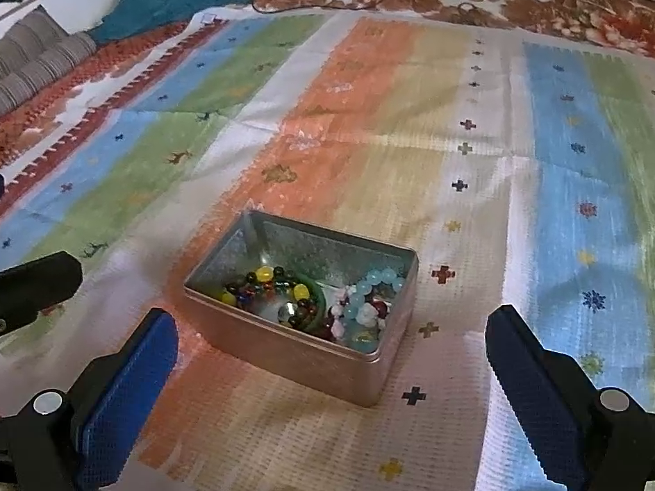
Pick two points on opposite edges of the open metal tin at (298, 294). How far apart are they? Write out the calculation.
Actual span: about 11.1 cm
Endpoints: (271, 372), (322, 227)
Apparent span = sqrt((322 - 271)^2 + (372 - 227)^2) = 154 px
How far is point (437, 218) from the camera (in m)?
0.398
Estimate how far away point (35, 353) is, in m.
0.285
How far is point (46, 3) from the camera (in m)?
0.840
